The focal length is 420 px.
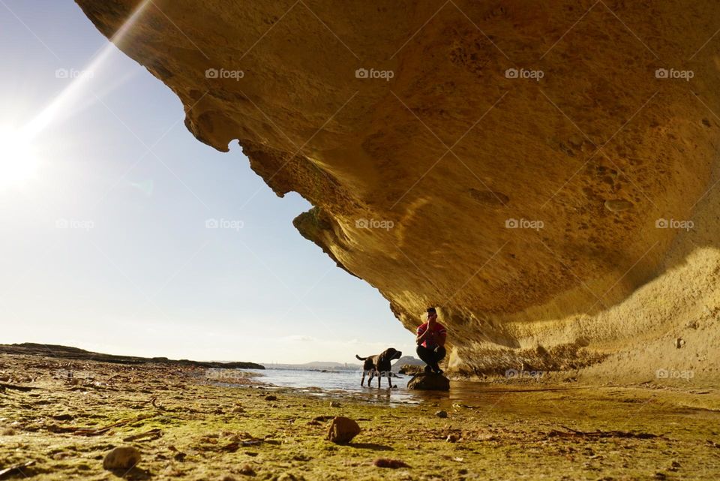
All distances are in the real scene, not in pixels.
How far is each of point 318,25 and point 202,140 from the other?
4.74m

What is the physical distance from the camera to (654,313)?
7.50m

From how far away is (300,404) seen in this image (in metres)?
5.18

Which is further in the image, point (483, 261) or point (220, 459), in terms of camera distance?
point (483, 261)

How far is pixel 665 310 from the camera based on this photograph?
7.23m

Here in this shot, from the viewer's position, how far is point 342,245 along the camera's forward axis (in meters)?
15.5

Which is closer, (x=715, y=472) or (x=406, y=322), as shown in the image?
(x=715, y=472)

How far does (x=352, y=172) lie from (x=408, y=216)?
2.33 metres

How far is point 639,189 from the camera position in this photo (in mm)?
7070

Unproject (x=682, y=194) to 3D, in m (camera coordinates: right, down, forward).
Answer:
(5.12, -0.72, 6.63)

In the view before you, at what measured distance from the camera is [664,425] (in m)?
3.40

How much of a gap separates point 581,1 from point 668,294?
501cm

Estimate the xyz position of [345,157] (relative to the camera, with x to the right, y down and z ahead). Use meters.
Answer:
(-0.30, -1.71, 8.59)

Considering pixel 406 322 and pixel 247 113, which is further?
pixel 406 322

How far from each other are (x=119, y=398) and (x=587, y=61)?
739 centimetres

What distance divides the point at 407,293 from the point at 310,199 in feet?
18.7

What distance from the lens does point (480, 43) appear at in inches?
244

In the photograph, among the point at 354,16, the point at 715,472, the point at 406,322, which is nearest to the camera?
the point at 715,472

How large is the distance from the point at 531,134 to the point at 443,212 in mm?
3251

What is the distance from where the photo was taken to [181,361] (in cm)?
5038

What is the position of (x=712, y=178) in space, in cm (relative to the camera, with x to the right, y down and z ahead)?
(517, -90, 615)

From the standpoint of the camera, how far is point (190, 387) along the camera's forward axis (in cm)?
704

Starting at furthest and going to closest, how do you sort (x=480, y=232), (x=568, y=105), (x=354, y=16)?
(x=480, y=232) > (x=568, y=105) > (x=354, y=16)
